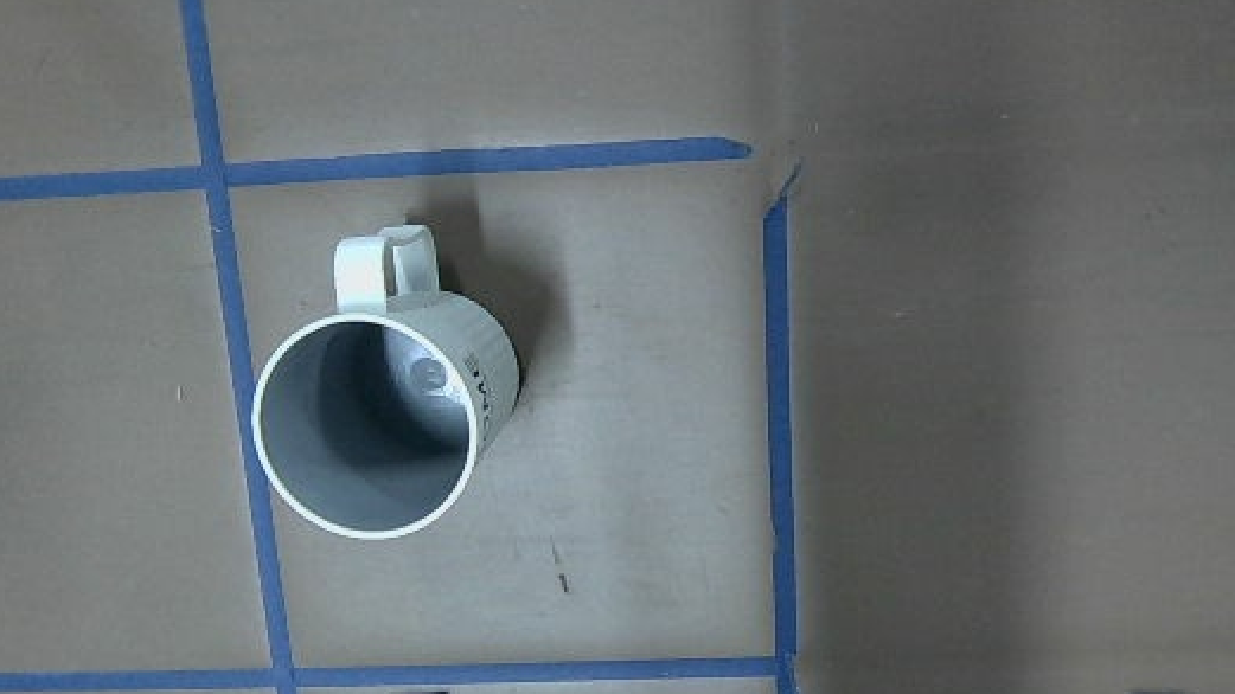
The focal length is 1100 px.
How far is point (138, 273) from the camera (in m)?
0.49
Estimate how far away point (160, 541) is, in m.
0.51
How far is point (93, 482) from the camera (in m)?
0.51
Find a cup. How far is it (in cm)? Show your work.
Pixel: (380, 401)
Endpoints: (308, 520), (447, 291)
Size in the image = sqrt((447 - 308)^2 + (520 - 291)^2) = 268 px
Physical size ≈ 10.9 cm
Distance from the camera = focal length * physical size / size in the image = 1100 * 10.9 / 268 = 44.7 cm
